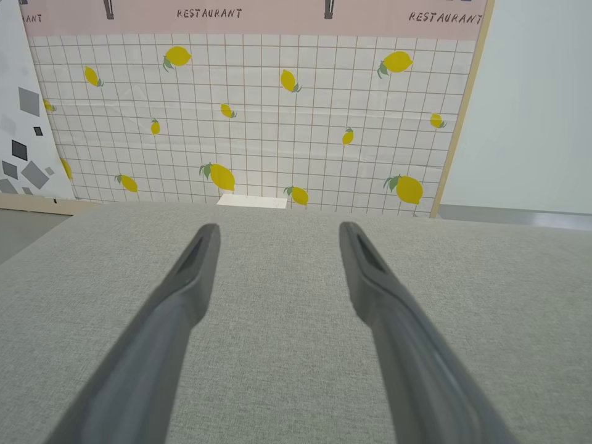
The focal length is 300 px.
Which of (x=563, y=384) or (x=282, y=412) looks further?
(x=563, y=384)

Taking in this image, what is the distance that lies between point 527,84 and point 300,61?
2.394 ft

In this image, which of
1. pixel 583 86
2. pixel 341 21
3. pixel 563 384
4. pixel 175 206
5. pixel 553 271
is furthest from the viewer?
pixel 583 86

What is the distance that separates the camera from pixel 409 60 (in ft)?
2.593

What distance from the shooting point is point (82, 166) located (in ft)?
3.236

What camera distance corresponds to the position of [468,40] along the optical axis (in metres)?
0.763

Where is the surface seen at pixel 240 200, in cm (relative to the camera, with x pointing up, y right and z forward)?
(7.2, -18.5, 97.1)

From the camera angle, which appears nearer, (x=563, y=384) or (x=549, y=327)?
(x=563, y=384)

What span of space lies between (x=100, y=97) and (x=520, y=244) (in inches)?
42.93

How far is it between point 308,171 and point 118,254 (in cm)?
69.2

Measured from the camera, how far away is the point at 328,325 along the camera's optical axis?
0.265 m

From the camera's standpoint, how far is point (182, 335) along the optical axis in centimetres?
7.3

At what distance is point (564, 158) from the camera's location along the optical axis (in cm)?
107.4

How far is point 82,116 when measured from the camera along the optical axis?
2.924 feet

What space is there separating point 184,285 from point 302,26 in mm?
859

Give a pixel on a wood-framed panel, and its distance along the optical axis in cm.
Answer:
(256, 123), 88.2 cm

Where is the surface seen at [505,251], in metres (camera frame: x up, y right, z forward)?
(-0.036, 0.257, 0.390)

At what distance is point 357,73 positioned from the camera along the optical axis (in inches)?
31.86
